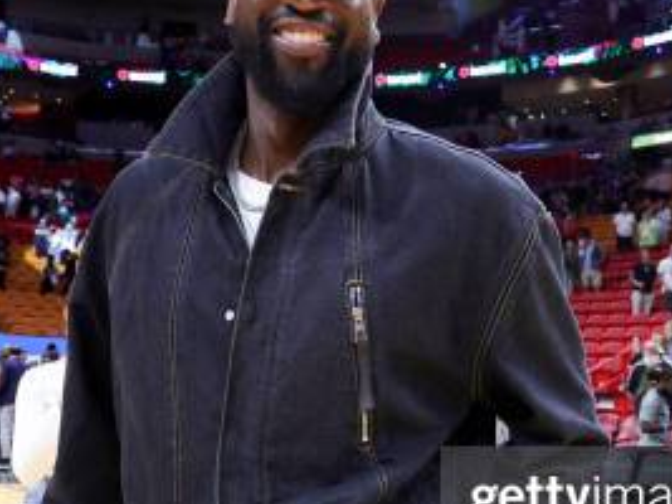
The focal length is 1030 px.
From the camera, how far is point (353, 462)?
1.06m

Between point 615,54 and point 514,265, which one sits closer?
point 514,265

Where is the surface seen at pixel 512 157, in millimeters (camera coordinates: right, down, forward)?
(5074, -2682, 30468)

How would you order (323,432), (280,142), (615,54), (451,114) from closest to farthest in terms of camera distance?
(323,432), (280,142), (615,54), (451,114)

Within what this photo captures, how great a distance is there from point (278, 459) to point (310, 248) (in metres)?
0.23

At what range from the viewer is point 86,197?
28.4 meters

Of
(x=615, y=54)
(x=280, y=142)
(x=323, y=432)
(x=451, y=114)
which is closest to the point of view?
(x=323, y=432)

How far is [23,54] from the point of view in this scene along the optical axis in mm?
30984

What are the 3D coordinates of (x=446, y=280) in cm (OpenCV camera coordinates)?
(12, 3, 111)

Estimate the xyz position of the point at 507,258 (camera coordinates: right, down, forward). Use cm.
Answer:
(19, 1, 114)

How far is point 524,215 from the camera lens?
1162 mm

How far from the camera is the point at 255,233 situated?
1.17 meters

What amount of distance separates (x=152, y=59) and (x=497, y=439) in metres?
33.2

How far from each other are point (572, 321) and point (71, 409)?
64 centimetres

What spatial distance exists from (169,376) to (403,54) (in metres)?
33.9

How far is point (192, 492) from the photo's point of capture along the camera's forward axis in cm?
110

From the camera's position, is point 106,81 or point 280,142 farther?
point 106,81

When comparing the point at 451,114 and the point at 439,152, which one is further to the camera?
the point at 451,114

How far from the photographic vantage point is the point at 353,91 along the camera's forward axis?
48.4 inches

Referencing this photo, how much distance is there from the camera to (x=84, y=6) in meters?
33.6

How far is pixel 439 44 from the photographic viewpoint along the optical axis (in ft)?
113

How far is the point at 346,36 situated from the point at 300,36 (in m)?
0.05

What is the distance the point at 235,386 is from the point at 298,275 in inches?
5.3
